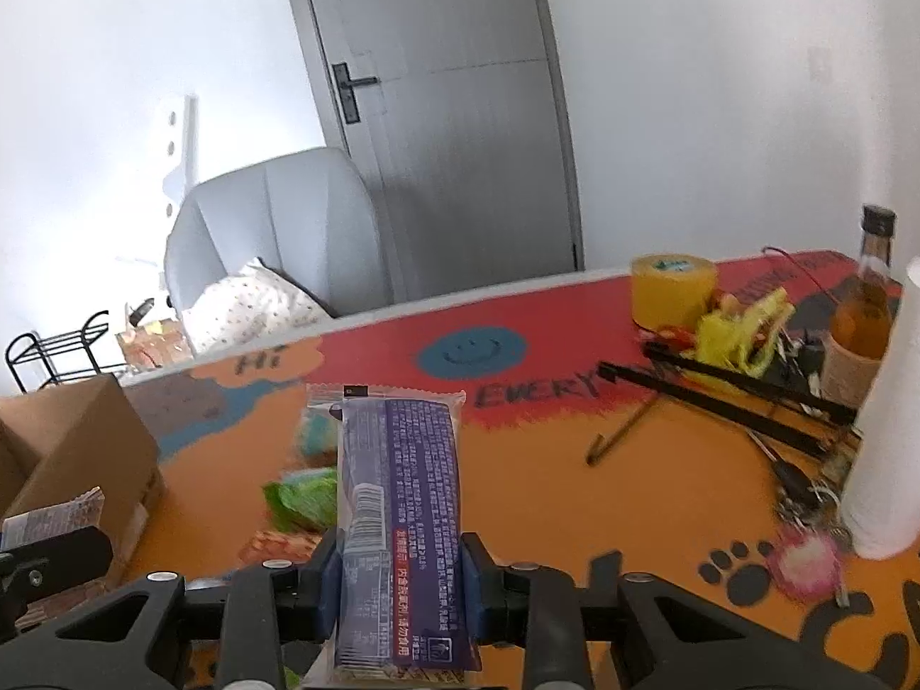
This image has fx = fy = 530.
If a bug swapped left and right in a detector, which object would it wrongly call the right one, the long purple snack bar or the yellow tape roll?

The long purple snack bar

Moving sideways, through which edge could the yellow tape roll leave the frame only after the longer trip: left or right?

Left

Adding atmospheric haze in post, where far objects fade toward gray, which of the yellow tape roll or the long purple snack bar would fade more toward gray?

The yellow tape roll

